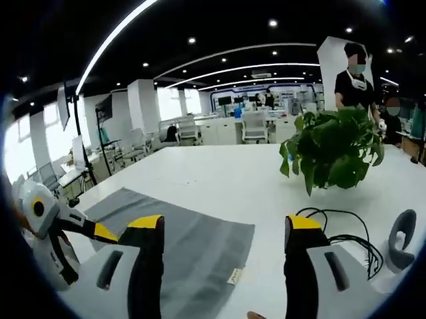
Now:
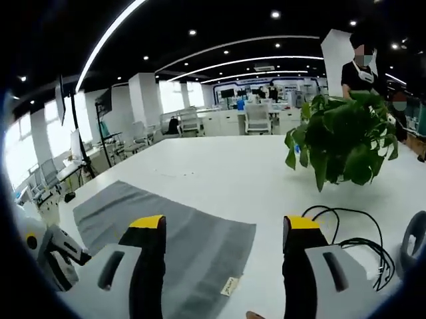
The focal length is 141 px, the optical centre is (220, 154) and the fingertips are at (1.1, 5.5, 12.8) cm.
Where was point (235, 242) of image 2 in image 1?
[236, 240]
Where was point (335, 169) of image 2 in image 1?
[323, 176]
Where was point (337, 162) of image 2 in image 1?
[324, 170]
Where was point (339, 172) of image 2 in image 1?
[325, 178]
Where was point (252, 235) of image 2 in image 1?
[251, 234]
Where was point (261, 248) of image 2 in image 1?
[260, 246]
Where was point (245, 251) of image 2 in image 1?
[245, 248]
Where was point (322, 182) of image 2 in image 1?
[311, 187]
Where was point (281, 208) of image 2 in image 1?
[275, 210]
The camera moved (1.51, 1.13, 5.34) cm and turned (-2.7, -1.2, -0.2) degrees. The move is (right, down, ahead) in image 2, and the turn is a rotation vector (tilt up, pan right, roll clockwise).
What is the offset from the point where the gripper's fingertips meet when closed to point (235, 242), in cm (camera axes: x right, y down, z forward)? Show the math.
Same point in image 1: (236, 240)
Lens distortion: too large to triangulate
Depth by eye ≈ 26.0 cm
Right of the camera ≈ 3.2 cm
Down from the camera ≈ 18.9 cm
From the fingertips = (right, down, depth) − fingertips = (3.2, 18.9, 26.0) − (1.1, 5.5, 12.8) = (2.1, 13.4, 13.2) cm
Between the fingers? no
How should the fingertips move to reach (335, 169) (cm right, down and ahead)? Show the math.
Same point in image 1: (323, 176)
Lens distortion: too large to triangulate
Depth by eye ≈ 23.1 cm
Right of the camera ≈ 25.2 cm
Down from the camera ≈ 3.3 cm
From the fingertips = (right, down, depth) − fingertips = (25.2, 3.3, 23.1) − (1.1, 5.5, 12.8) = (24.1, -2.2, 10.3) cm
Between the fingers? no
